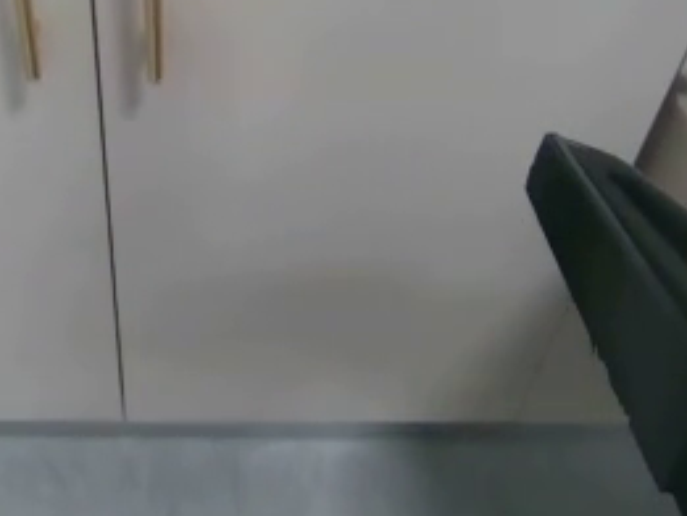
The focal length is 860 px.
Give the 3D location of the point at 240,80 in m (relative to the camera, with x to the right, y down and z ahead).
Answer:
(-0.070, -0.121, 0.579)

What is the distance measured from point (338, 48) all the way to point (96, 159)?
0.631 ft

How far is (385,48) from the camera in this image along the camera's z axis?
581 millimetres

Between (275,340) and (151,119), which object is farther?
(275,340)

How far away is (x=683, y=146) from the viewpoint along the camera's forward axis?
676mm

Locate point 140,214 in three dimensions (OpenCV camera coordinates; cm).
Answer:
(-16.0, -3.4, 65.9)

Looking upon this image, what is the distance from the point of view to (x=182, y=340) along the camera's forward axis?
784mm

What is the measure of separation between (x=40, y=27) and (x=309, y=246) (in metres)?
0.288

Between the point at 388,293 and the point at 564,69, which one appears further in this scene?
the point at 388,293

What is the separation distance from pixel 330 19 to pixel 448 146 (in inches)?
5.81

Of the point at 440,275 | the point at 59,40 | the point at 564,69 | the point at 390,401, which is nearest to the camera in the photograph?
the point at 59,40

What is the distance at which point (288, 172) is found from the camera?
2.132 ft

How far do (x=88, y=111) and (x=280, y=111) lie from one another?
0.446 ft

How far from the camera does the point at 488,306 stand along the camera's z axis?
0.804 metres

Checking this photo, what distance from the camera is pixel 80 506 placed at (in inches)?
35.47

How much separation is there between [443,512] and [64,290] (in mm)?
495

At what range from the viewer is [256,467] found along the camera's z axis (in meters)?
0.970

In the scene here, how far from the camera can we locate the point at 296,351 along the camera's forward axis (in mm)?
820

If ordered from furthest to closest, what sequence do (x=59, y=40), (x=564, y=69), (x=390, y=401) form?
1. (x=390, y=401)
2. (x=564, y=69)
3. (x=59, y=40)

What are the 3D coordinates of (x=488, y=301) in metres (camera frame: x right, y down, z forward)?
(0.121, 0.037, 0.798)

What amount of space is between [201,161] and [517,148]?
233mm

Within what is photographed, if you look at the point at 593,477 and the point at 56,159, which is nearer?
the point at 56,159

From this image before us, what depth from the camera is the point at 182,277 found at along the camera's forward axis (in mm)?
719
